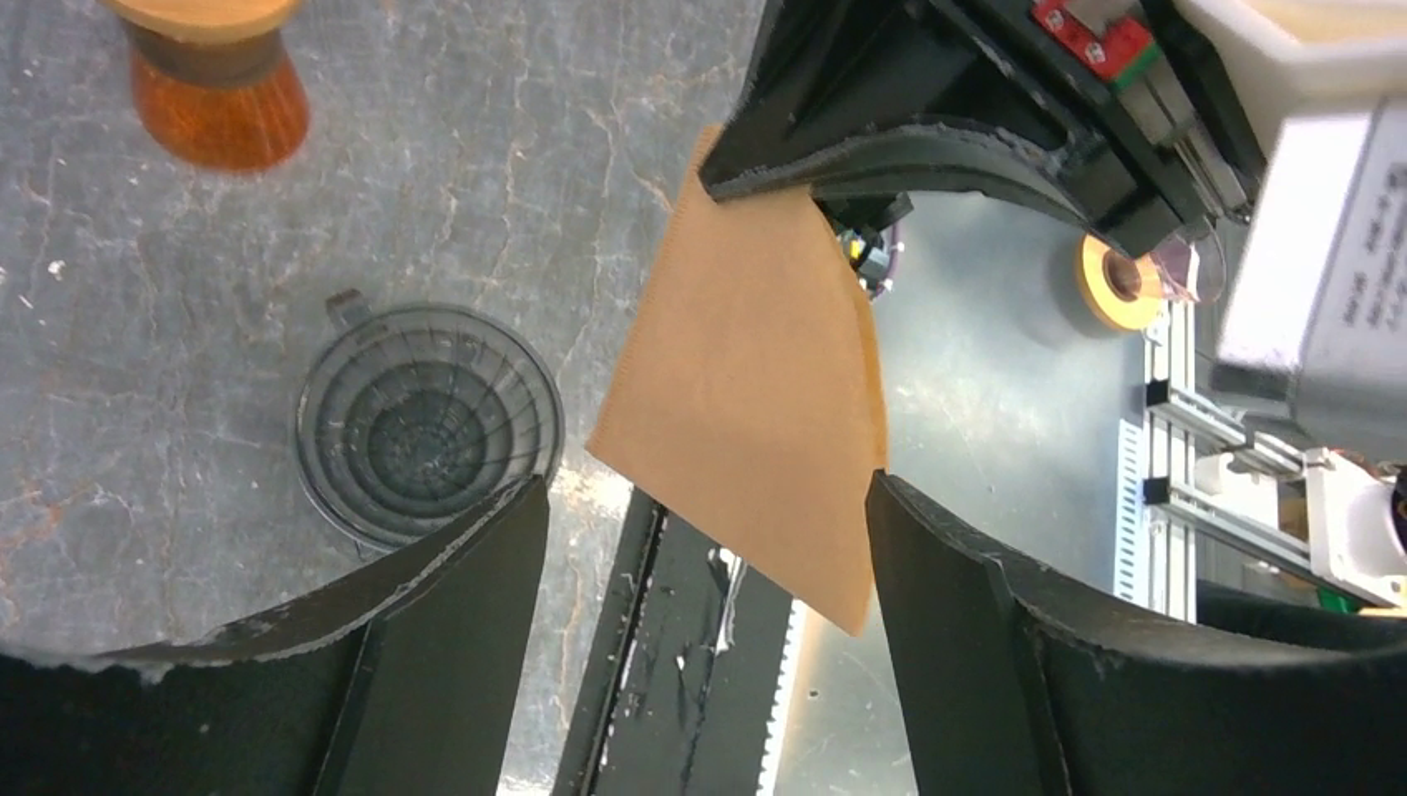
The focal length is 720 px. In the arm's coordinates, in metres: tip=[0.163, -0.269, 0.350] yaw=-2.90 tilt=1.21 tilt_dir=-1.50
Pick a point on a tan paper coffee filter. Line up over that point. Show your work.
Tan paper coffee filter: pixel (740, 427)
Spot straight below the gripper: (491, 572)
Offset right in the picture ≈ 0.026 m
Offset up in the picture ≈ 0.025 m
Picture right, in the arm's axes = (cos(yaw), sin(yaw)) = (cos(-2.90), sin(-2.90)) = (-0.971, -0.239)
Picture up, in the arm's axes = (-sin(yaw), cos(yaw)) = (0.239, -0.971)
Move = offset right * picture right + offset up * picture up = 0.026 * (-0.971, -0.239) + 0.025 * (0.239, -0.971) = (-0.019, -0.030) m
New position = tip + move = (0.163, -0.269) + (-0.019, -0.030) = (0.144, -0.299) m
Distance to move = sqrt((-0.019)^2 + (-0.030)^2) = 0.036 m
Lined up already (within 0.02 m)? 0.036 >= 0.02, so no
